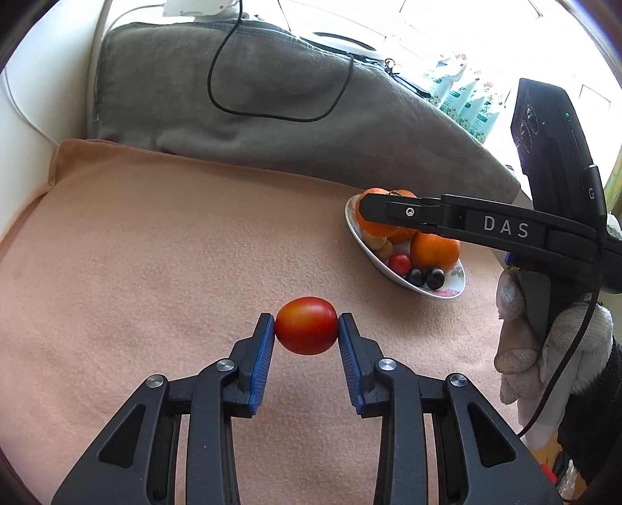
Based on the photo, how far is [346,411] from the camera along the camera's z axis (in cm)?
13.4

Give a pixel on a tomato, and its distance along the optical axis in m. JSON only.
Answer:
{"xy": [306, 325], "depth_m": 0.110}

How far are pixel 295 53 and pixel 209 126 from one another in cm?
13.8

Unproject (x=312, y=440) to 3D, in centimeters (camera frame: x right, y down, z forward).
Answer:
(0.3, 11.1, 11.4)

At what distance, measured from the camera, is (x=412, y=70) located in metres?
0.42

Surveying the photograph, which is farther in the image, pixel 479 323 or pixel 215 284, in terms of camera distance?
pixel 479 323

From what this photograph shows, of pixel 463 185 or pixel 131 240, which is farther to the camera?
pixel 463 185

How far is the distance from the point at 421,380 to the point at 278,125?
288 mm

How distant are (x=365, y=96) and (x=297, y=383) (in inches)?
12.47

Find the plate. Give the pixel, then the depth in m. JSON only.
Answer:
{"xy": [451, 291], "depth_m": 0.229}

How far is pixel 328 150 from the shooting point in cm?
27.9

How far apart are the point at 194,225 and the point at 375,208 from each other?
16.3cm

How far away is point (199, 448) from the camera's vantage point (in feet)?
0.13

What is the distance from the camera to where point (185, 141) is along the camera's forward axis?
252 mm

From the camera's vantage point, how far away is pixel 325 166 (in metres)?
0.30

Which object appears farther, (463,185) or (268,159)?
(463,185)

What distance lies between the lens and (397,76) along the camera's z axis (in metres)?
0.31

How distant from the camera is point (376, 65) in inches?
13.48

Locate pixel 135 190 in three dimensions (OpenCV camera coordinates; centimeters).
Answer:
(-19.2, -7.6, 20.9)

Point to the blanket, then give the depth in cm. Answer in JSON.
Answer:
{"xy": [155, 253], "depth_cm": 17.1}
